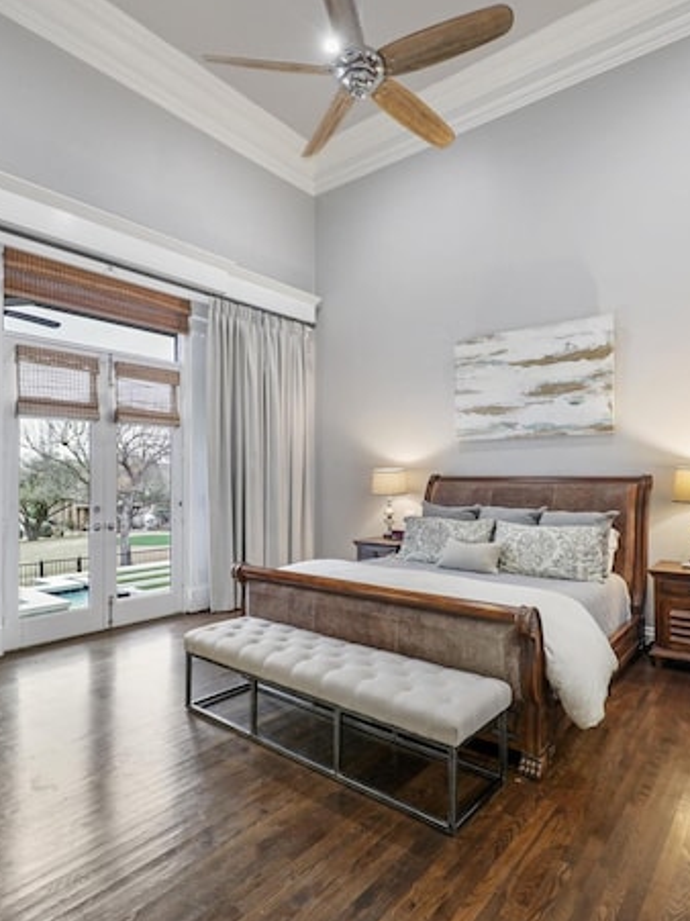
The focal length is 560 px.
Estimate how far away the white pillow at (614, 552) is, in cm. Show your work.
Edge pixels: (613, 527), (609, 577)
Real span ≈ 34.4 cm
Apparent span = √((613 - 609)² + (577 - 527)²) = 50 px
Distance = focal length × real span / apparent span = 560 × 34.4 / 50 = 385.3 cm
